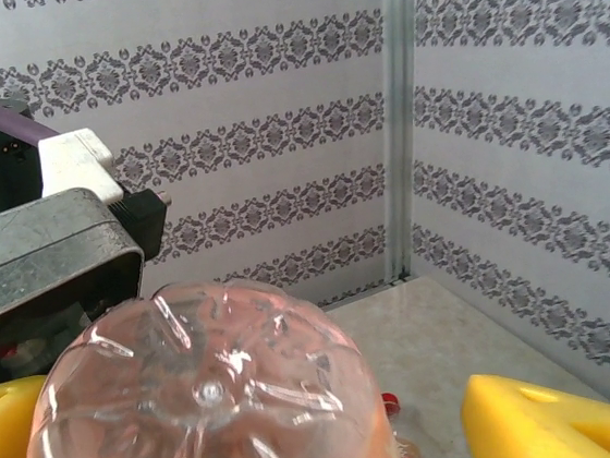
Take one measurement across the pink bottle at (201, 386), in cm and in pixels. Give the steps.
Physical size: about 5.7 cm
Opposite edges: (45, 386), (376, 386)
Apparent size = 376 - 45 = 331 px
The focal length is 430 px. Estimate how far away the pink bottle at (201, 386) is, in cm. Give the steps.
Depth = focal length * physical size / apparent size = 430 * 5.7 / 331 = 7.4 cm
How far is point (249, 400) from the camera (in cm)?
6.8
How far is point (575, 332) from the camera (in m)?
0.597
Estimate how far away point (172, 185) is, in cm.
69.2
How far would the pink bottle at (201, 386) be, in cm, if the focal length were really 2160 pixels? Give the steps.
Depth = focal length * physical size / apparent size = 2160 * 5.7 / 331 = 37.2 cm
